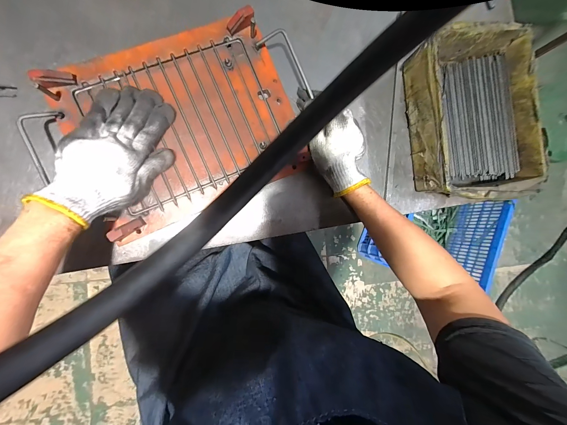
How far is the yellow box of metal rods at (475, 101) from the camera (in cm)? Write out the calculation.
Opposite edges: (474, 22), (475, 200)
Actual size: about 28.9 cm
Size in the image = sqrt((475 - 474)^2 + (200 - 22)^2) = 178 px
Focal length: about 240 px
Distance from the camera = focal length * actual size / size in the image = 240 * 28.9 / 178 = 39.0 cm
